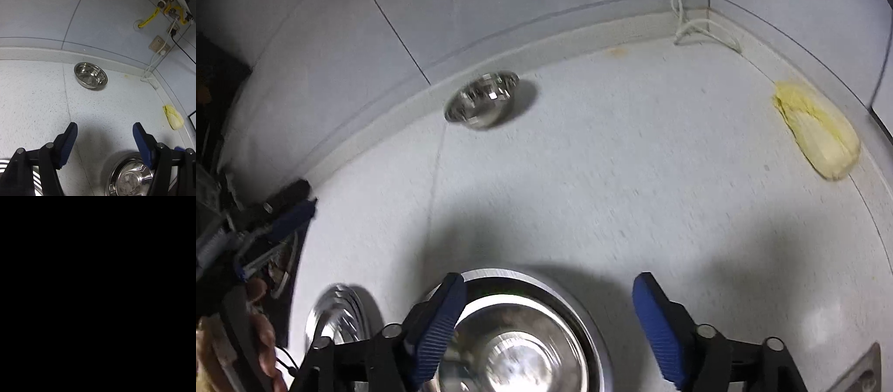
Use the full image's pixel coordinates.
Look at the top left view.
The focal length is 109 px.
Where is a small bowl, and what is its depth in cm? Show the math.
Position in the image: (90, 75)
Edges: (74, 68), (106, 84)
Size in pixels = √((106 − 74)² + (84 − 68)²) = 36 px
Actual size ≈ 12.6 cm
Distance from the camera = focal length × actual size / size in pixels = 109 × 12.6 / 36 = 38.1 cm
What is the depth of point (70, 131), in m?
0.098
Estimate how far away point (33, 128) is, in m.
0.204
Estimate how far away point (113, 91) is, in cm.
43.5
